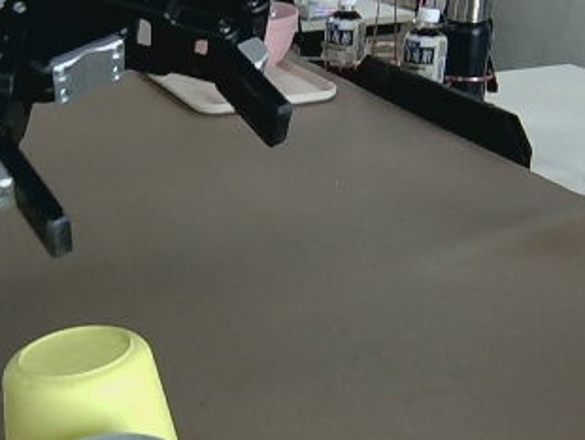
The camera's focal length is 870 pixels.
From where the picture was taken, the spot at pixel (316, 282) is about seventy-three centimetres away.
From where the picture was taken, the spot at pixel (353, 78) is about one hundred thirty-four centimetres away.
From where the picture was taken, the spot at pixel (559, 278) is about seventy-five centimetres away.
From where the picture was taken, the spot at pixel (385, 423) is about fifty-six centimetres away.
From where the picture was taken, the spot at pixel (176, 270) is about seventy-four centimetres away.
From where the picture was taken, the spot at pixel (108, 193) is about ninety centimetres away.
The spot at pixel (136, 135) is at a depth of one hundred eight centimetres.
